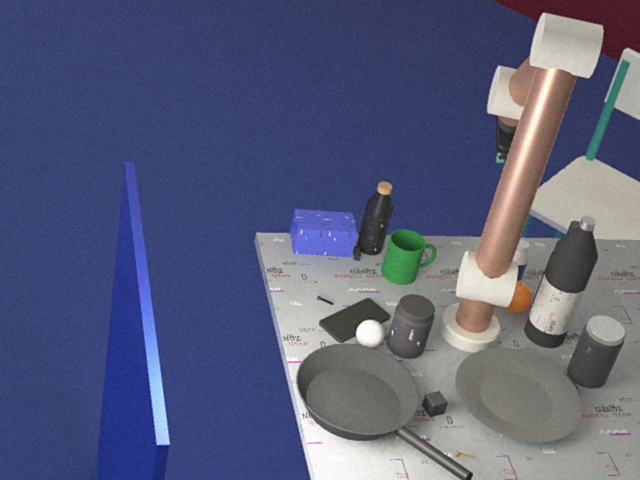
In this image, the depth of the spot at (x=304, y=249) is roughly 260 centimetres.
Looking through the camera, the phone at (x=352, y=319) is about 246 centimetres away.
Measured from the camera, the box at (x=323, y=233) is 258 centimetres away.
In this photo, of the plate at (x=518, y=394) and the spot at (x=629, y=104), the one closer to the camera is the plate at (x=518, y=394).
